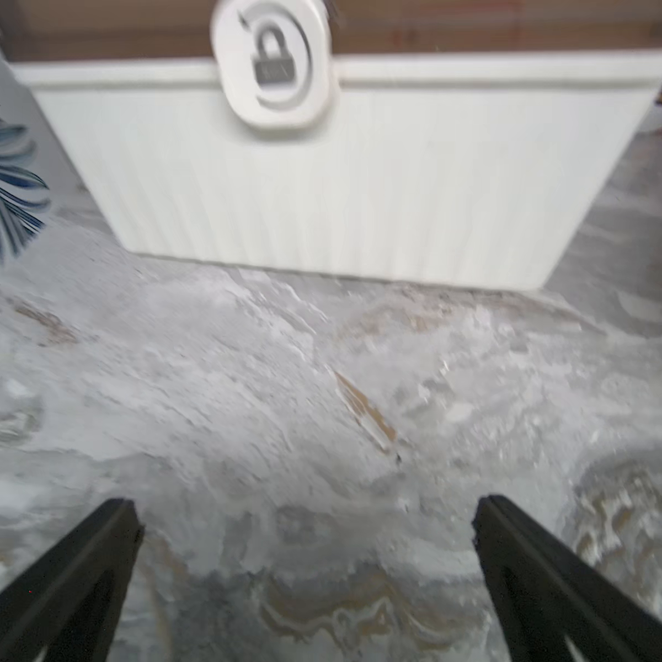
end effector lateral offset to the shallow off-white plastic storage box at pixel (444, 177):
Right by 69 mm.
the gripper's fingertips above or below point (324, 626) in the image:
Above.
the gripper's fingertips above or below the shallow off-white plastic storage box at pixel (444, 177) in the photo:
Below.
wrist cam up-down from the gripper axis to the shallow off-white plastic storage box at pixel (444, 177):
Up by 60 mm.
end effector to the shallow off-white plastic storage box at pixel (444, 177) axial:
131 mm.
